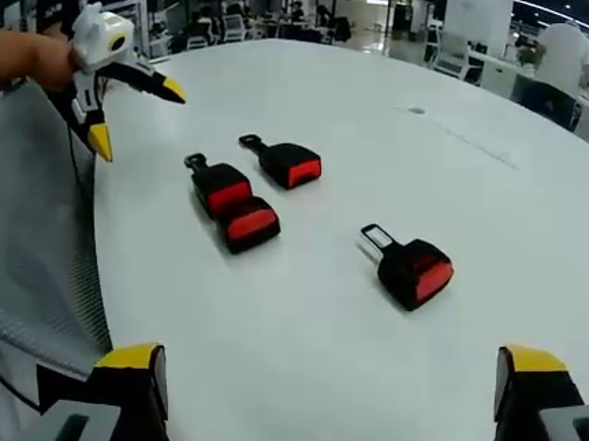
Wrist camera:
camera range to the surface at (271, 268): 10 inches
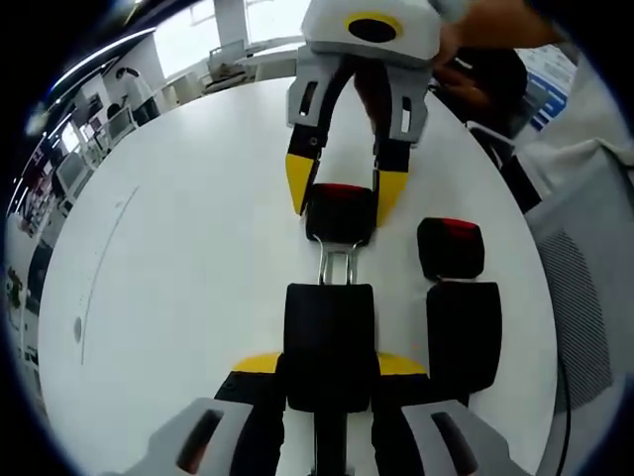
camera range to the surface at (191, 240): 6 inches
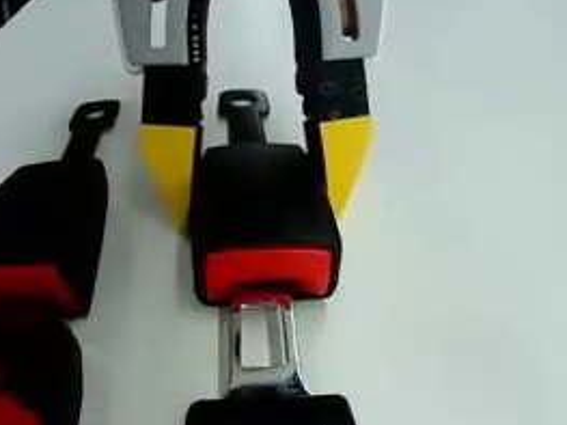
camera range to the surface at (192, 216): 6 inches
